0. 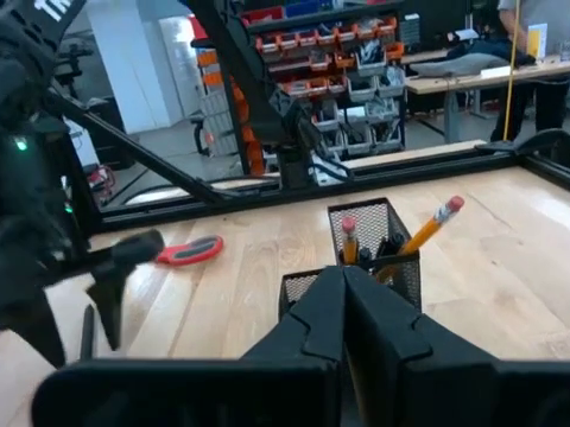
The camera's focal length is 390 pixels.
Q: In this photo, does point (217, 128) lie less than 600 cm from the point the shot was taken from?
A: Yes
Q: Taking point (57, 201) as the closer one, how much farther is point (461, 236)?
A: 10.6 cm
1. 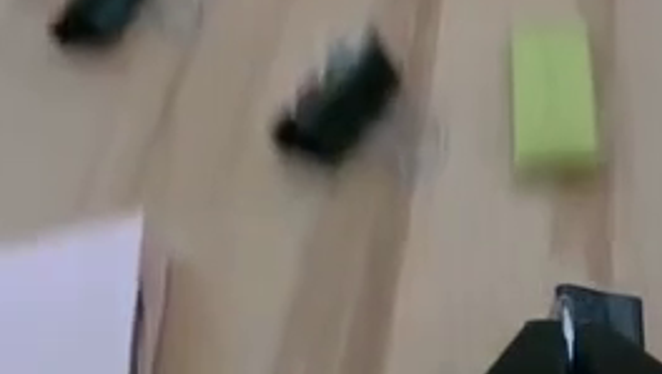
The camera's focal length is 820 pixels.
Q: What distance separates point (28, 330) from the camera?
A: 19.2 cm
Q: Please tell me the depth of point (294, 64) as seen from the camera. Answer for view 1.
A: 23.2 cm
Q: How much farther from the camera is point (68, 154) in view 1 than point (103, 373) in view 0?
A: 20.0 cm
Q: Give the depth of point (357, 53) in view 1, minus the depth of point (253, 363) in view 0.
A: 17.4 cm
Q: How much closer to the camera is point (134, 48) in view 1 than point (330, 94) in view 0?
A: 180.6 cm
